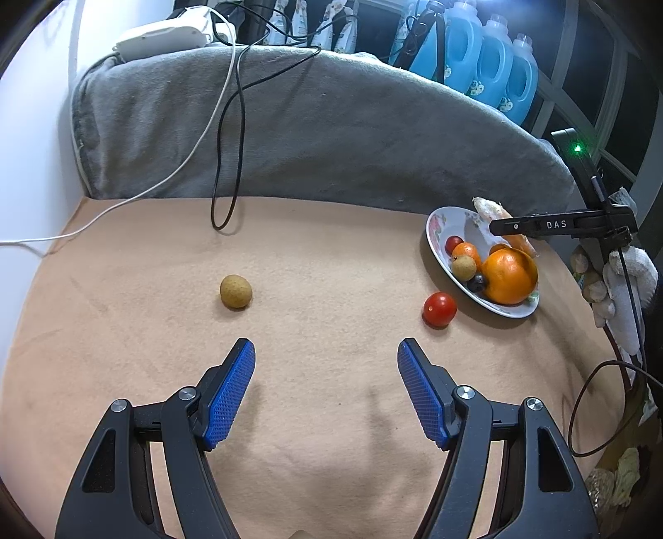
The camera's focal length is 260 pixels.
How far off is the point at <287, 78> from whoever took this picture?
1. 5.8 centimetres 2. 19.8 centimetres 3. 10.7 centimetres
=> 2
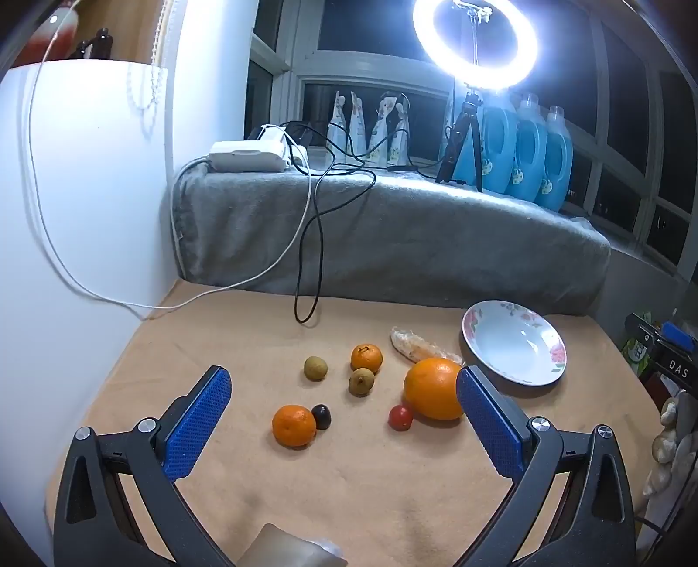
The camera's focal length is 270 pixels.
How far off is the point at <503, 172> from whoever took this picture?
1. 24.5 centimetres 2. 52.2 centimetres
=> 2
